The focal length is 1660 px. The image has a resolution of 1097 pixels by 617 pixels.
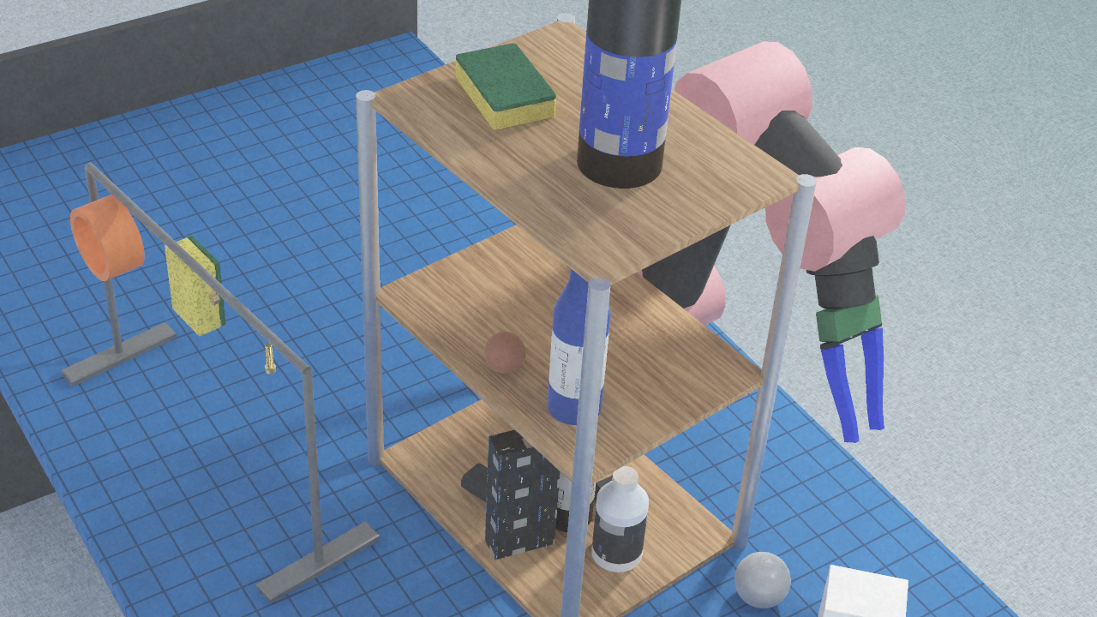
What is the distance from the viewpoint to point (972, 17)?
4.579 metres

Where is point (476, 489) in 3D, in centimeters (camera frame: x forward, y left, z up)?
(206.9, 9.1, -22.7)

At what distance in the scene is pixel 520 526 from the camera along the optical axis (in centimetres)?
198.3

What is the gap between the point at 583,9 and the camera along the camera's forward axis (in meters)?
4.509

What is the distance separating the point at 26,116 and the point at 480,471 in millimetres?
1027

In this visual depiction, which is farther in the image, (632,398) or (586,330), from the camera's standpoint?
(632,398)

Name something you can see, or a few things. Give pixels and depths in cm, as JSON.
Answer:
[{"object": "box", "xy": [519, 496], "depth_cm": 194.7}]

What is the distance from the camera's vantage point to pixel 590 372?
1.613 metres

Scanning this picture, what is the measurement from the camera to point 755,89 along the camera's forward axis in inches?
72.53

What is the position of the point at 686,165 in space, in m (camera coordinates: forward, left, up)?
(1.701, -0.141, 0.147)

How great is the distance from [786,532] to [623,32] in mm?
788

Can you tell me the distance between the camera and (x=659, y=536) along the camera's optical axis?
2.049 meters

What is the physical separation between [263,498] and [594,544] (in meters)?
0.422

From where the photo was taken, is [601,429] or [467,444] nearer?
[601,429]

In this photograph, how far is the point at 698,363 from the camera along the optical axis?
6.176 feet

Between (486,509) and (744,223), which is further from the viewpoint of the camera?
(744,223)

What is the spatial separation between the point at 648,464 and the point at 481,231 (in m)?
0.535

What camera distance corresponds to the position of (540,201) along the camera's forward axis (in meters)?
1.643
